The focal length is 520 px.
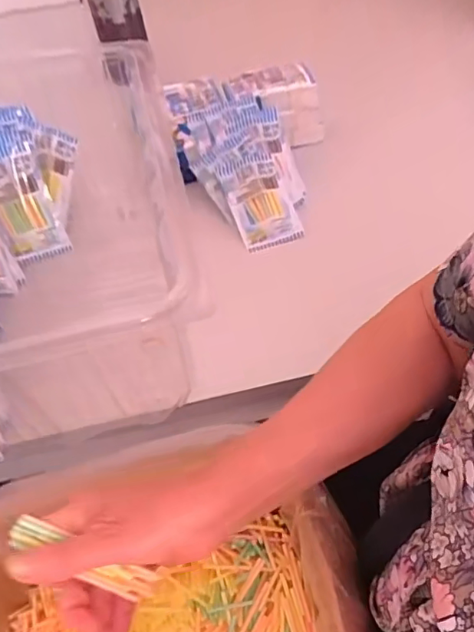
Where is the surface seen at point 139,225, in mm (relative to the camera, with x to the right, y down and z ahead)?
(-103, -80, 684)

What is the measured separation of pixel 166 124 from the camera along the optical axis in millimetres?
740

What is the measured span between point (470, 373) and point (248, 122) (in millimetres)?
474

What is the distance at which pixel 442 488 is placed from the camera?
289mm

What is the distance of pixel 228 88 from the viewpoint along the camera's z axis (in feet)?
2.449

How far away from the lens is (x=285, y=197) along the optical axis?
0.655m

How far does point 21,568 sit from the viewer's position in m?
0.275

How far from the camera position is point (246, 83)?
0.741m

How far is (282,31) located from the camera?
4.741 feet

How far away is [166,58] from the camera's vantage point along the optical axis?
1.390 metres

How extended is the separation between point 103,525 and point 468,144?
84.4 cm

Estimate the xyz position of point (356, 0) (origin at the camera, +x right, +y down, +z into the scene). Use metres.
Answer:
(0.287, -0.637, 1.422)

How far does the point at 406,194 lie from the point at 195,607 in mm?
715

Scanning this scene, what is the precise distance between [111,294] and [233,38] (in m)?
1.009

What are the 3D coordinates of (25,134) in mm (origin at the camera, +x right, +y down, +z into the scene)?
(-217, -165, 689)

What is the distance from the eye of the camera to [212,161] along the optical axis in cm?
68.3
